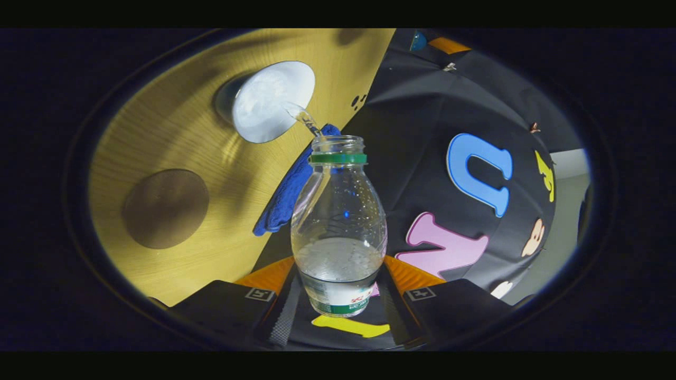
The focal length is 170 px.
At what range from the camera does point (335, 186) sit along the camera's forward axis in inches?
3.82

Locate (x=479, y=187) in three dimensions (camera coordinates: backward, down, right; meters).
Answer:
(-0.469, -0.079, 0.534)

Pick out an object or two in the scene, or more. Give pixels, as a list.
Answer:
- teacup (272, 100)
- water bottle (338, 227)

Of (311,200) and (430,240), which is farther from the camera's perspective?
(430,240)

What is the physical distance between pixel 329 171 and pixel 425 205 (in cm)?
52.3

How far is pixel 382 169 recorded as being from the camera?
1.977 ft

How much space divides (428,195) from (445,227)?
138 mm

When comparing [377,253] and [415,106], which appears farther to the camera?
[415,106]

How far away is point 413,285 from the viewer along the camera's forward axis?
8.8cm

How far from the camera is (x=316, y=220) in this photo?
0.322 ft

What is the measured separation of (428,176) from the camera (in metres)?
0.545

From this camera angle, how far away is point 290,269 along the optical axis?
12.0 cm

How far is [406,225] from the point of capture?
52.1 centimetres

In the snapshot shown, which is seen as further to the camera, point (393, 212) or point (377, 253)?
point (393, 212)

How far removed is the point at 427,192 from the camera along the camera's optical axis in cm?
53.1

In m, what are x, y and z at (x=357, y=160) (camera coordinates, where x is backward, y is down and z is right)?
(-0.095, -0.030, 0.014)

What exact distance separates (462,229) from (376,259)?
0.535 meters

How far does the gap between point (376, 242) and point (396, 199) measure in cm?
49.1
